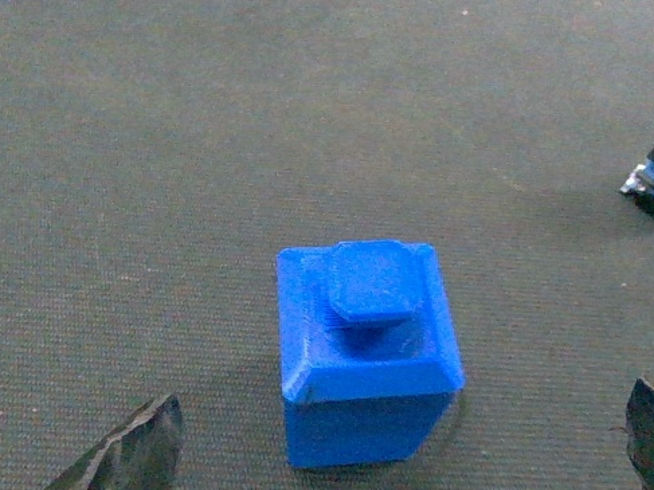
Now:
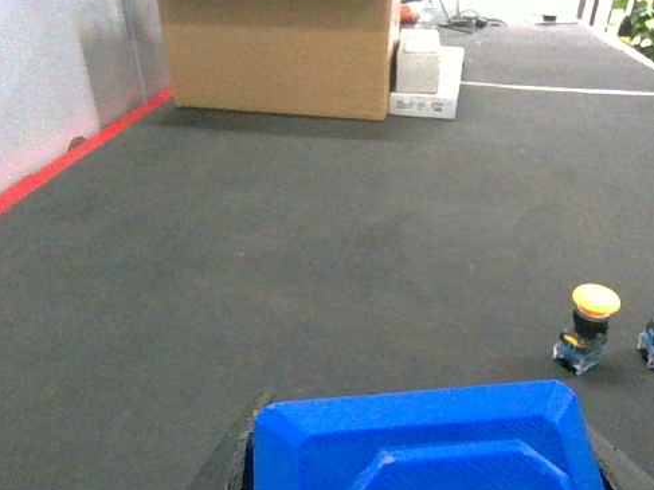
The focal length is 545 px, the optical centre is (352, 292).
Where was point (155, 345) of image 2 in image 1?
out of view
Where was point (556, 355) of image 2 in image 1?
[630, 186]
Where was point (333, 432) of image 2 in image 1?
moved
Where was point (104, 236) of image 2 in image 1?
out of view
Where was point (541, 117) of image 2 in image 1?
out of view
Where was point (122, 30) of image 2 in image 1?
out of view
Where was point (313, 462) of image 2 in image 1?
moved
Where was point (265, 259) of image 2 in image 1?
out of view
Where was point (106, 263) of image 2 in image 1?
out of view
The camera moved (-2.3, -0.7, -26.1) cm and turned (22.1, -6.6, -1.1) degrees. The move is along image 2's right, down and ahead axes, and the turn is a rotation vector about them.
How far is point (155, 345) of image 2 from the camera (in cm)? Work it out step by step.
In image 1: out of view, so can't triangulate
Depth by eye ~ 53.1 cm
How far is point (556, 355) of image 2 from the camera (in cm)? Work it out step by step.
In image 1: (630, 186)
Lens distortion: small
With the camera's turn undone = (630, 186) rotated by (-22.1, 6.6, 1.1) degrees = (716, 406)
Shift in x = 716 - 556 = 160 px
Pixels from centre = 716 - 352 = 364 px
Depth = (focal length * move right - pixels from centre * move ahead) / shift = (545 * (-2.3) - 364 * (-26.1)) / 160 = (-1253.5 - (-9500.4)) / 160 = 8246.9 / 160 = 51.5 cm
